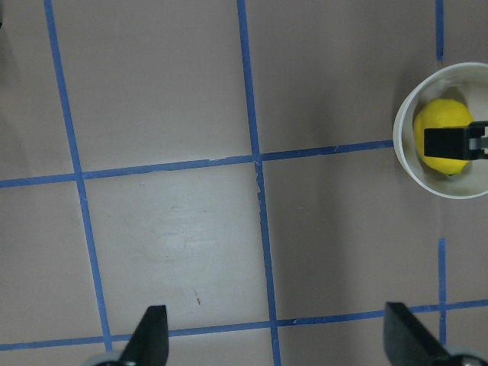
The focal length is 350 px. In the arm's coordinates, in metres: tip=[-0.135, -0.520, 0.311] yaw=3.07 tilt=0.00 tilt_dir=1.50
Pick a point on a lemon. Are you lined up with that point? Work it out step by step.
Lemon: at (441, 112)
Spot straight below the gripper: (257, 199)
Offset right in the image ≈ 0.213 m
Offset up in the image ≈ 0.107 m
Image right, in the arm's axes = (cos(yaw), sin(yaw)) = (cos(3.07), sin(3.07)) = (-0.997, 0.072)
Image up, in the arm's axes = (-sin(yaw), cos(yaw)) = (-0.072, -0.997)
Move = offset right · image right + offset up · image up = 0.213 · (-0.997, 0.072) + 0.107 · (-0.072, -0.997) = (-0.220, -0.091) m
New position = tip + move = (-0.135, -0.520) + (-0.220, -0.091) = (-0.355, -0.611) m
Length of the move = √((-0.220)² + (-0.091)²) = 0.238 m
Lined up (within 0.02 m)? 0.238 ≥ 0.02, so no
